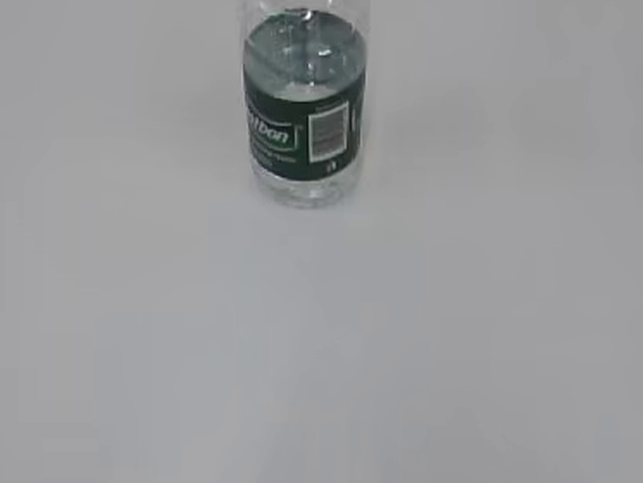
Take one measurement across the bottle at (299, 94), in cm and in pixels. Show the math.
True span ≈ 5.6 cm
Edge pixels: (243, 94), (364, 94)
Span in pixels = 364 - 243 = 121 px
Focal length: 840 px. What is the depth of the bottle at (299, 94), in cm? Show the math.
Distance = focal length · true span / span in pixels = 840 · 5.6 / 121 = 38.9 cm
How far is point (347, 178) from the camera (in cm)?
44.0
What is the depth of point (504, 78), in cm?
49.8
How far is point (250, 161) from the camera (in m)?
0.451
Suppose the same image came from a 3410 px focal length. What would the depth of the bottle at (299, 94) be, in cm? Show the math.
Distance = focal length · true span / span in pixels = 3410 · 5.6 / 121 = 157.8 cm
